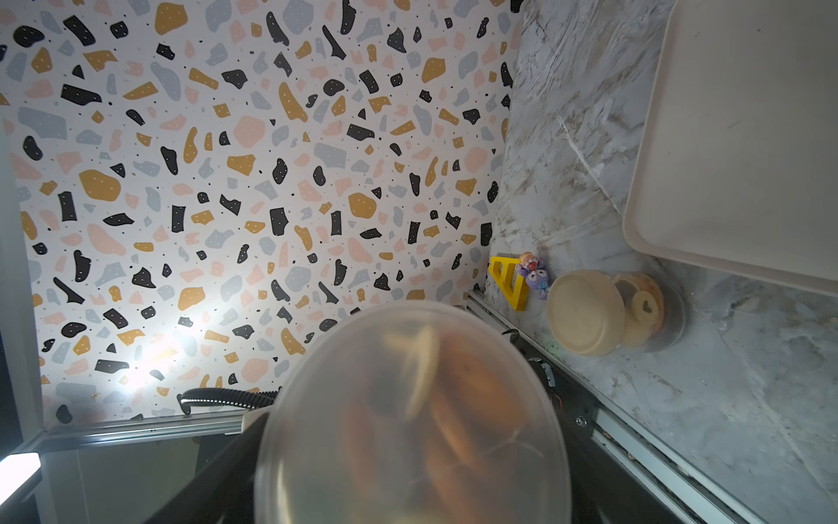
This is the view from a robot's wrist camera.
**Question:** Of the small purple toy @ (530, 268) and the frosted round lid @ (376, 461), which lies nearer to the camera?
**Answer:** The frosted round lid.

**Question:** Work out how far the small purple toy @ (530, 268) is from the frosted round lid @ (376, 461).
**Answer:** 472 millimetres.

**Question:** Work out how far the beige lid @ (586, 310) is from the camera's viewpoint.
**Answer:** 289 millimetres.

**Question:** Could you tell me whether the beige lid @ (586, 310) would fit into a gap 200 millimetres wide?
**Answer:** Yep.

